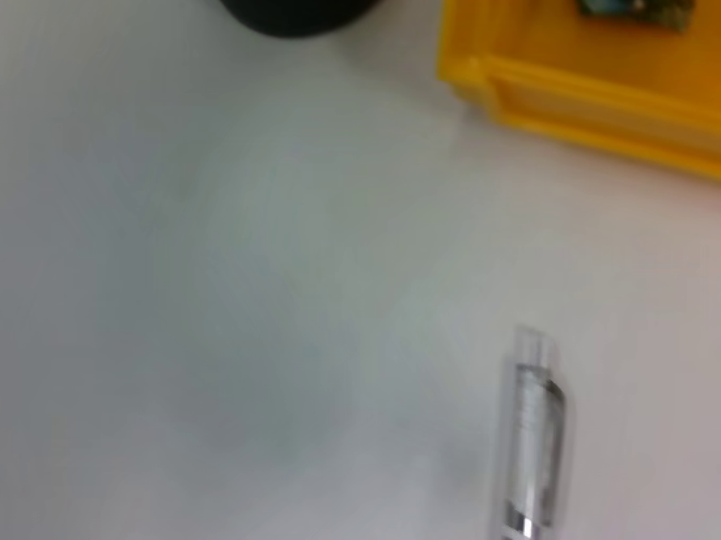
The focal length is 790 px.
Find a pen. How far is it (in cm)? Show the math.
Location: (534, 436)
Edges: (512, 433), (562, 437)
Span in pixels = √((562 − 512)² + (437 − 433)²) = 50 px
Actual span ≈ 1.5 cm
Depth = focal length × actual span / span in pixels = 790 × 1.5 / 50 = 23.7 cm
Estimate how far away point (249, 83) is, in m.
0.302
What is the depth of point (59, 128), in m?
0.318
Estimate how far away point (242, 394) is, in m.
0.280
